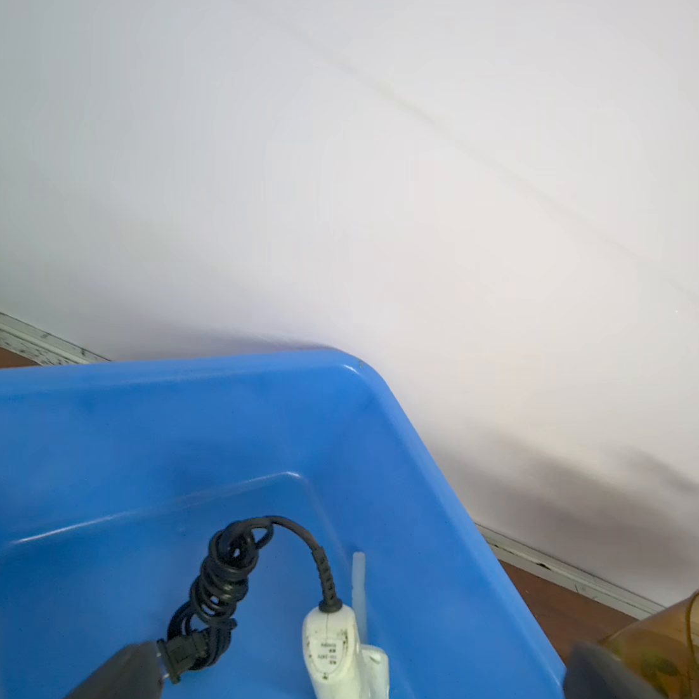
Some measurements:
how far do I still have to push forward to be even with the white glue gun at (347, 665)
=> 9.4 centimeters
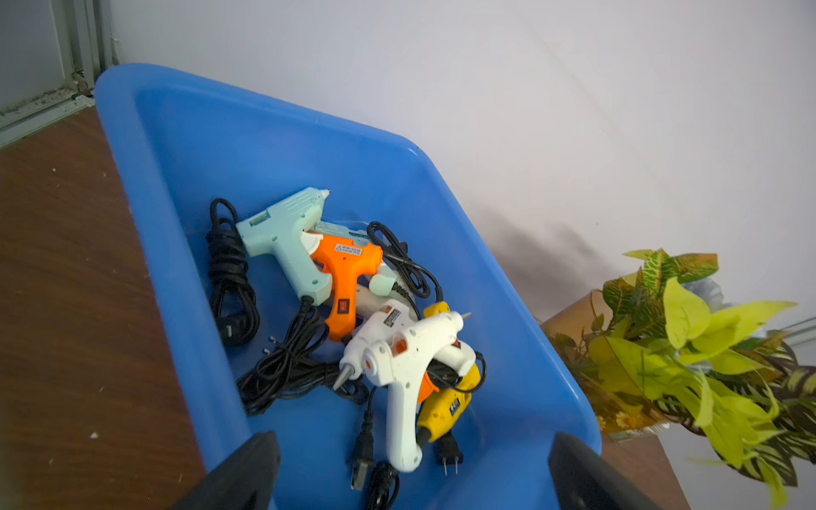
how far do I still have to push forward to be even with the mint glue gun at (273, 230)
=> 20.6 centimeters
